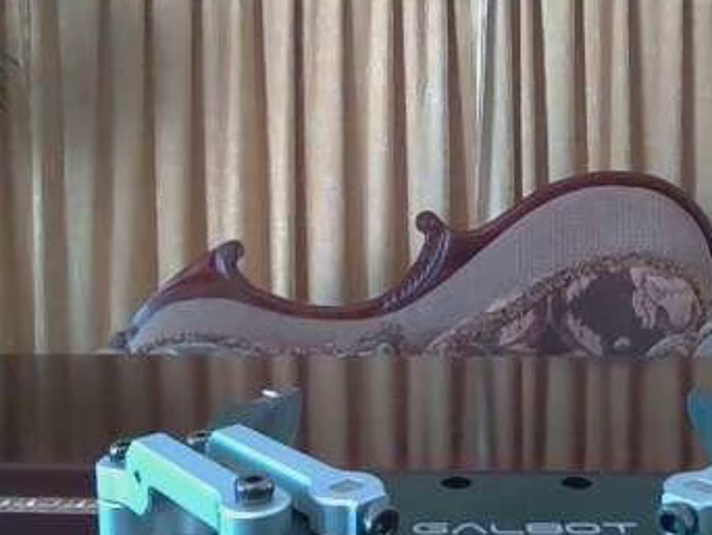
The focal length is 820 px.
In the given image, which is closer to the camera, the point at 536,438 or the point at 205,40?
the point at 536,438

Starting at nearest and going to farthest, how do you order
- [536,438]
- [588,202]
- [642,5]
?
1. [536,438]
2. [588,202]
3. [642,5]

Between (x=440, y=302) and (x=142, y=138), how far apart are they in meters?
1.323

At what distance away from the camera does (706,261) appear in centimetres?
211.6

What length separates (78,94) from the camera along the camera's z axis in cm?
295.5

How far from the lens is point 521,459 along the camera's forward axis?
687 millimetres

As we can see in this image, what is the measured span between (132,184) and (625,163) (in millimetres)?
1724

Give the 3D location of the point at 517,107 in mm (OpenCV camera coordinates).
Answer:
(551, -548, 2711)

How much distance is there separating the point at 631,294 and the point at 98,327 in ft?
6.336

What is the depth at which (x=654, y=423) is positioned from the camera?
76.8 cm

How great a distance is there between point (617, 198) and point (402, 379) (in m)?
1.387

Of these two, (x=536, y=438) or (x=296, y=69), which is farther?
(x=296, y=69)

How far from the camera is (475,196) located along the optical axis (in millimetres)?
2754

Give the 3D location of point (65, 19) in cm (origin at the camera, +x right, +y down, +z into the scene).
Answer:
(-100.8, -87.2, 293.6)

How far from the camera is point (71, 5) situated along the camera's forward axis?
292.7 cm

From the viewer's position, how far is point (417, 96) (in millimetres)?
2756

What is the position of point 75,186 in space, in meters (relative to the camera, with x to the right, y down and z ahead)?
(-0.974, -0.291, 2.988)

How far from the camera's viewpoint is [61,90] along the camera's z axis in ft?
9.718

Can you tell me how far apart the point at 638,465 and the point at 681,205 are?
1.634 meters

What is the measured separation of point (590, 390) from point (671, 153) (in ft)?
6.634

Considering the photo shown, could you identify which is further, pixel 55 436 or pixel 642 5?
pixel 642 5

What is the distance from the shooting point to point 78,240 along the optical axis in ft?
9.863

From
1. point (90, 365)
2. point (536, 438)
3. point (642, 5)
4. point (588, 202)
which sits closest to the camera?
point (536, 438)
